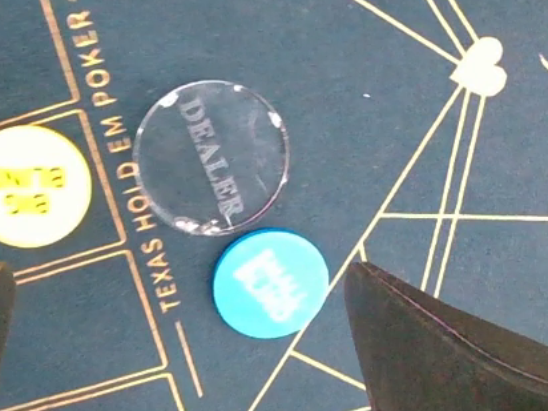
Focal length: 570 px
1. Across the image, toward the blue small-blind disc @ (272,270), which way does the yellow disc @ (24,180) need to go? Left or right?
Right
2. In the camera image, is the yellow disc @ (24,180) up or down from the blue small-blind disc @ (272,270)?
Up
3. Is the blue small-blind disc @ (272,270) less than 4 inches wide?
Yes
